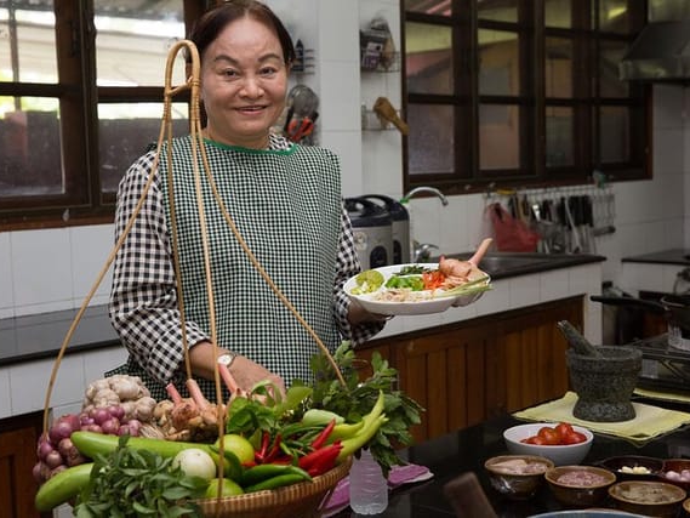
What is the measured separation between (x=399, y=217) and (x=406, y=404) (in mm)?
2545

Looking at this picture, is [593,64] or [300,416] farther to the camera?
[593,64]

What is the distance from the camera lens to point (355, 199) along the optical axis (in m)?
3.95

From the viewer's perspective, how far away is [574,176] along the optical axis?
5730mm

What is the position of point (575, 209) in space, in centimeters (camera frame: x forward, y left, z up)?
(554, -128, 28)

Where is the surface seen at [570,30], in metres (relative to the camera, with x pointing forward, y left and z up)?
(5.62, -1.27, 1.28)

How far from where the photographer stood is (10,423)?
2.71m

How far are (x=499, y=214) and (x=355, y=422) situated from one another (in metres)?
3.78

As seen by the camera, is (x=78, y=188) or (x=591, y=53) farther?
(x=591, y=53)

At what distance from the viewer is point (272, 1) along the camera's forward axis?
164 inches

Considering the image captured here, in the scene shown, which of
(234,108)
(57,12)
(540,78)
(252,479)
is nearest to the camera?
(252,479)

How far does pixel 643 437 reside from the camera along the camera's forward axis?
215cm

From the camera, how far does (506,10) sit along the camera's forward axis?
5.28 m

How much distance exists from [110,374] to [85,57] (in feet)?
6.17

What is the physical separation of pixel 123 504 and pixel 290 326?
35.1 inches

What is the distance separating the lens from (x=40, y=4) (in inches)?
137

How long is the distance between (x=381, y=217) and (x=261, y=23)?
1.95 meters

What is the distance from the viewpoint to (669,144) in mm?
6357

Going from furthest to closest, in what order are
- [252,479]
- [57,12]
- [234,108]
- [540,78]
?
[540,78], [57,12], [234,108], [252,479]

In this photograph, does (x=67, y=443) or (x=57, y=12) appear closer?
(x=67, y=443)

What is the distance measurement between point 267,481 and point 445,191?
3.76 meters

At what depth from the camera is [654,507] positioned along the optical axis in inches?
64.6

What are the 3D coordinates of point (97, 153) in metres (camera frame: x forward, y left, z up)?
(3.56, 0.88, 0.37)
